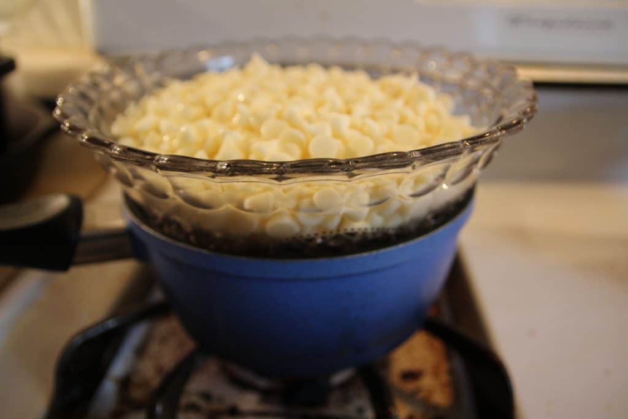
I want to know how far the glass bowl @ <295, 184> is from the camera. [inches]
11.4 in.
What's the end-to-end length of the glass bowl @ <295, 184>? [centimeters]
21.5 cm.
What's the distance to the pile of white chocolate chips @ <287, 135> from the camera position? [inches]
12.3 in.
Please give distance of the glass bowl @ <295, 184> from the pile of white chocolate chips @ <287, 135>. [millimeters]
35 mm.
